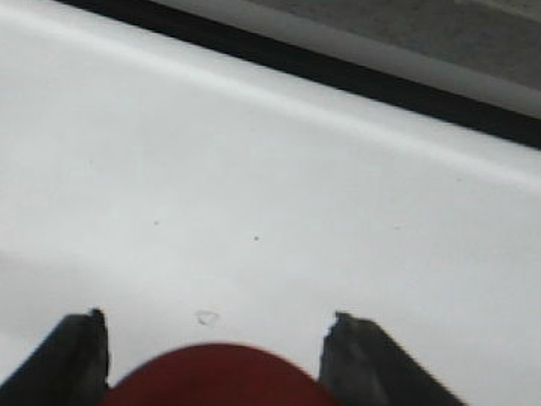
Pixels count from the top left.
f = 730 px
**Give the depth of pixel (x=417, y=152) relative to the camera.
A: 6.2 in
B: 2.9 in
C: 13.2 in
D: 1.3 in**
C

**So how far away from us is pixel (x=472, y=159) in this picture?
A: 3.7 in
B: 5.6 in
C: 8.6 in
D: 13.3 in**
D

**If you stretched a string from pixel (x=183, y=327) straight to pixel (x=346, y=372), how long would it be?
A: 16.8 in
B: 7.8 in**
B

